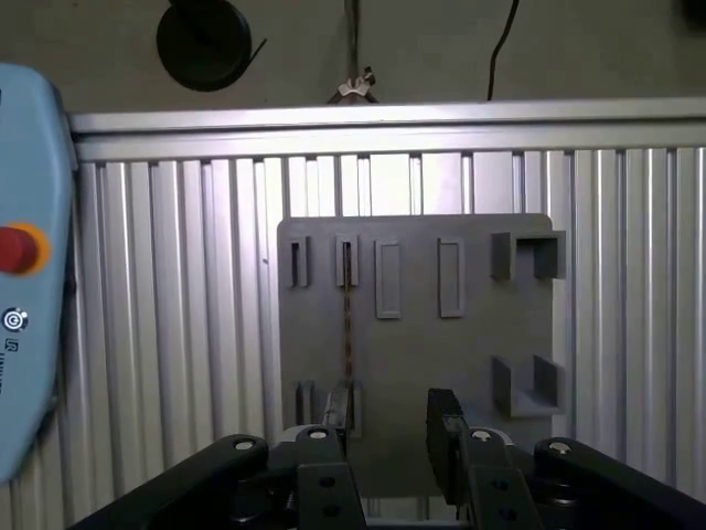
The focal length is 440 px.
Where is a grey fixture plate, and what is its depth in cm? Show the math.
Pixel: (449, 295)
Edge pixels: (420, 217), (426, 494)
Size in pixels = √((426 − 420)² + (494 − 217)²) = 277 px
Physical size ≈ 21.3 cm
Depth = focal length × physical size ÷ size in pixels = 440 × 21.3 ÷ 277 = 33.8 cm
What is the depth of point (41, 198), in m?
0.294
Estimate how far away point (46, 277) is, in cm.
29.7
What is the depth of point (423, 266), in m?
0.324
